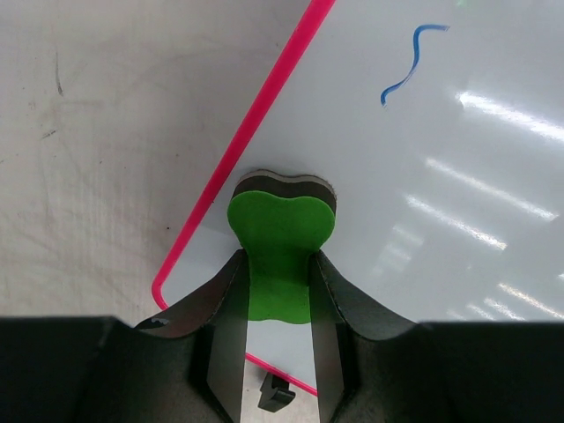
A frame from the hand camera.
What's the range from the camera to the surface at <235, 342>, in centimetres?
9.8 cm
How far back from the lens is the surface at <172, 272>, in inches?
7.1 in
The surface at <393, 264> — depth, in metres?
0.138 m
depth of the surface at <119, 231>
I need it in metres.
0.219 m
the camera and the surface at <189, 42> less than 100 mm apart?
no
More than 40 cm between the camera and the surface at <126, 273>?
no
